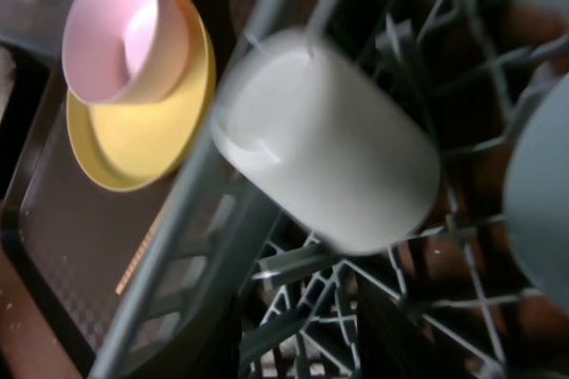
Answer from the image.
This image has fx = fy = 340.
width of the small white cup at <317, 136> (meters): 0.06
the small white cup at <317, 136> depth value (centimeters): 12
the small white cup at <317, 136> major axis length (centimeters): 10
